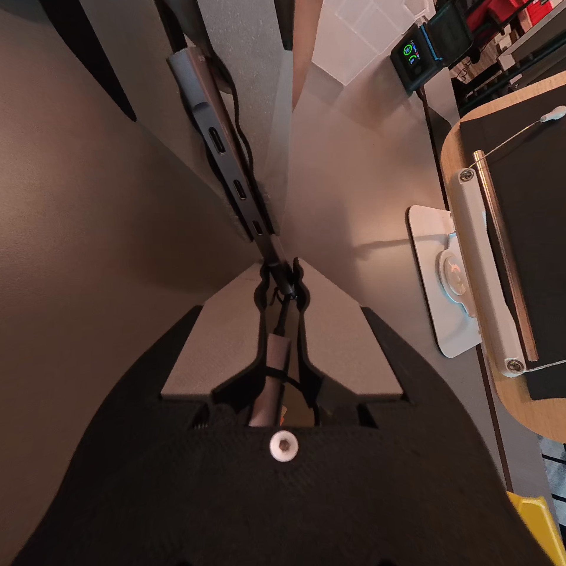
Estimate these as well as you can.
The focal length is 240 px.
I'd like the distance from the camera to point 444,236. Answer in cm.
Around 39cm
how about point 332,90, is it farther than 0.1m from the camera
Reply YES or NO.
YES
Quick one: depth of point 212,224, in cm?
Around 19cm
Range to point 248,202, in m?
Around 0.10m
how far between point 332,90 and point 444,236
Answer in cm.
Around 28cm
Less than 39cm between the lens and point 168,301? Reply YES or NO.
YES
